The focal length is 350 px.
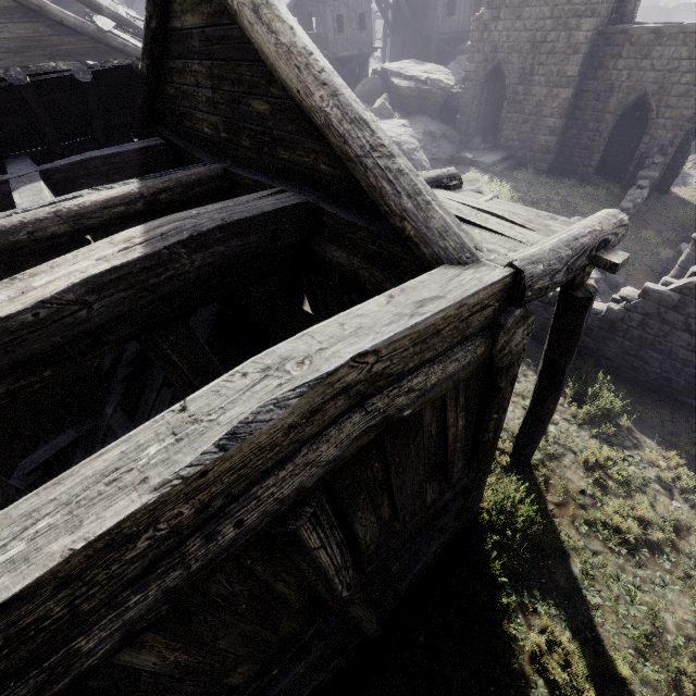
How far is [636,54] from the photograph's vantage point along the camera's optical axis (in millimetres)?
15516

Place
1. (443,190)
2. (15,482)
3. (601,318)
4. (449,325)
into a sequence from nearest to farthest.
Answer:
(449,325) < (443,190) < (15,482) < (601,318)

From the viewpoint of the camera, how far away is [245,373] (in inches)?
73.0

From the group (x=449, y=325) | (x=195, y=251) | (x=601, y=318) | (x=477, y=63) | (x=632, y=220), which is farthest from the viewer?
(x=477, y=63)

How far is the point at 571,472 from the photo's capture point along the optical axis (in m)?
7.77

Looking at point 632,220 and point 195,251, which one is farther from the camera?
point 632,220

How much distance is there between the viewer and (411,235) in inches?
109

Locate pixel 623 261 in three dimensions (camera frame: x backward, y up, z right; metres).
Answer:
(-3.37, 0.84, 2.67)

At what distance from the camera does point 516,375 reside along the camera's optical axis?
348cm

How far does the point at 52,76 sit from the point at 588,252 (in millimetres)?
7933

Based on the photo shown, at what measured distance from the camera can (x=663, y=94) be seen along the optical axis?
15516 millimetres

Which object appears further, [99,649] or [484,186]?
[484,186]

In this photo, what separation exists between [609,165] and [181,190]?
25289 mm

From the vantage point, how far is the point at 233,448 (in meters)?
1.61

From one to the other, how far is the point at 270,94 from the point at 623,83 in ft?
68.6

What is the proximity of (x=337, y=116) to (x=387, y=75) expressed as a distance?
84.6 feet

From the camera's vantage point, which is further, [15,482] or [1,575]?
[15,482]

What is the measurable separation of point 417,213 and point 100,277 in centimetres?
264

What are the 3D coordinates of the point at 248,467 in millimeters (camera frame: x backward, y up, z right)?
(-1739, -595, -497)

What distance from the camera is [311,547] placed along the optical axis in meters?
2.37

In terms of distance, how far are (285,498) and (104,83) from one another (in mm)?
7849

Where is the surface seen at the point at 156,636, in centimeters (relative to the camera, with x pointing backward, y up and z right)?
(-191, -158, -105)

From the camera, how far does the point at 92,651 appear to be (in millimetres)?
1537
